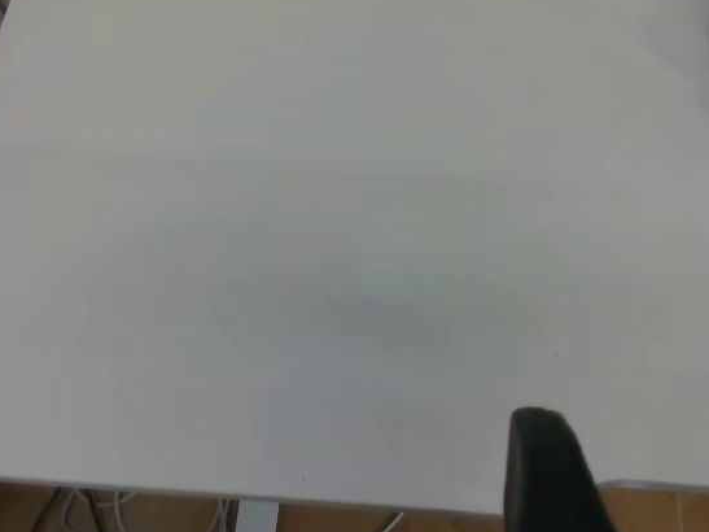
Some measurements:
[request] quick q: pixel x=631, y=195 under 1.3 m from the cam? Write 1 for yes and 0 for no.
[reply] 1
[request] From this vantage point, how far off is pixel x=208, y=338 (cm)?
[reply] 48.9 cm
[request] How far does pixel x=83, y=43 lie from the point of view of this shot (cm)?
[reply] 59.8 cm
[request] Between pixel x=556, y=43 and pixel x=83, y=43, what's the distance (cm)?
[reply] 34.8 cm
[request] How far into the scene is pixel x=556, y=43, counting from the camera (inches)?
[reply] 23.2 in
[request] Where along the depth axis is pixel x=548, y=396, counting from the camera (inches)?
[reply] 18.3 in
